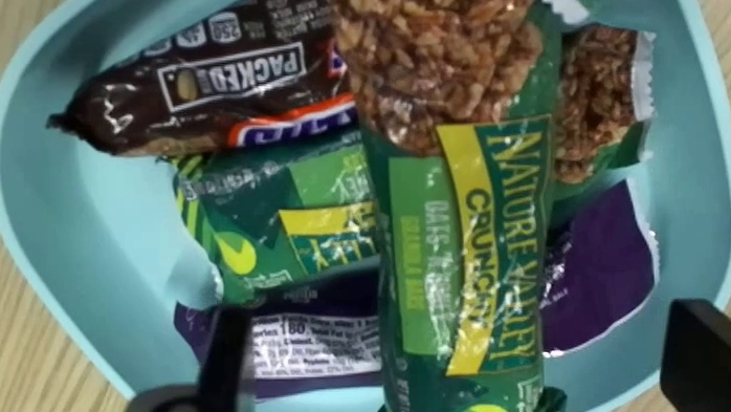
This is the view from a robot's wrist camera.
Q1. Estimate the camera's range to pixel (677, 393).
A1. about 159 millimeters

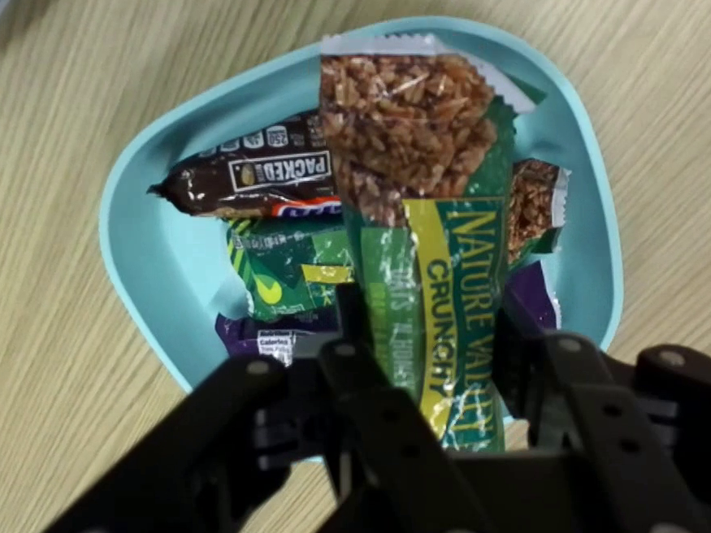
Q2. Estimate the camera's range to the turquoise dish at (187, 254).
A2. about 253 millimeters

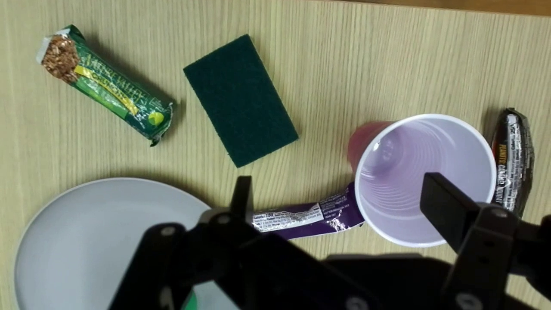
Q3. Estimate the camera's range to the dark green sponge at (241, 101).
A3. about 300 millimeters

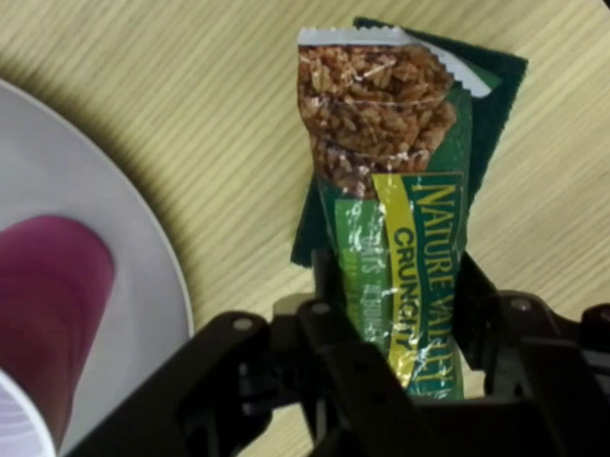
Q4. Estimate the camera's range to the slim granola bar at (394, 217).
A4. about 149 millimeters

